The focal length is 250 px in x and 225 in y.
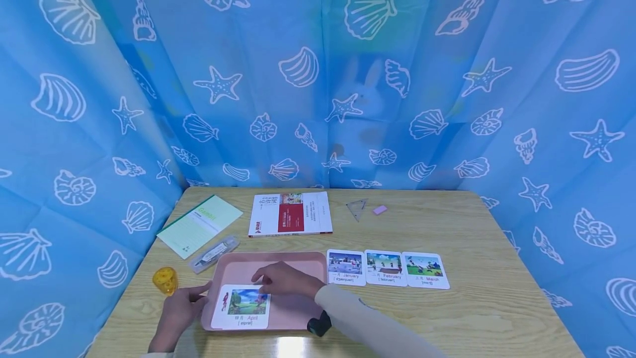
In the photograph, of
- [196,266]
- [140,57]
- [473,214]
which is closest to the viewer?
[140,57]

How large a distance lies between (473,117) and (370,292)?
56.4 cm

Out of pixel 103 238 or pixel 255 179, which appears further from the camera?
pixel 255 179

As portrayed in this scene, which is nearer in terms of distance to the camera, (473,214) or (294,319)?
(294,319)

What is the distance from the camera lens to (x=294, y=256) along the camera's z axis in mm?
648

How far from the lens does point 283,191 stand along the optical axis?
0.829 m

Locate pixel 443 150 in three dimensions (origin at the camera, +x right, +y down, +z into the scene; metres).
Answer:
(0.391, -0.098, 0.735)

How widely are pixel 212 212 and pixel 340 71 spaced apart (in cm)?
57.4

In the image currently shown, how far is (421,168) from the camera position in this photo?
77.0cm

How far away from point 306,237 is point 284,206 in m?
0.137

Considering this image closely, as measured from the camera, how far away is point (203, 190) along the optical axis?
0.840 m

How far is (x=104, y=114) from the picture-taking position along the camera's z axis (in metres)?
0.549

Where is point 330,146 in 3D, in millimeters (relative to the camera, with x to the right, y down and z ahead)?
(53, -109, 731)

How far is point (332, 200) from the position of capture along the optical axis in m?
0.801

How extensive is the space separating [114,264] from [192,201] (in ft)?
0.914

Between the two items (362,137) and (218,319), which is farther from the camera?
(362,137)

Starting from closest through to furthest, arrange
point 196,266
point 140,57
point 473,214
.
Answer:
point 140,57 < point 196,266 < point 473,214

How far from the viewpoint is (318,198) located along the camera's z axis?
0.800 metres

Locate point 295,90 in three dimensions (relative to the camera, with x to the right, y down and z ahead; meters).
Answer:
(-0.041, -0.237, 0.591)

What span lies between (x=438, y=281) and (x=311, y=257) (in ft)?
1.039

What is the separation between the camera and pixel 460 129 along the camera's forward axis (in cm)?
67.8

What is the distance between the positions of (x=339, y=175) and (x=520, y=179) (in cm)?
51.9

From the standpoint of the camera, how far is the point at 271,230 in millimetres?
709
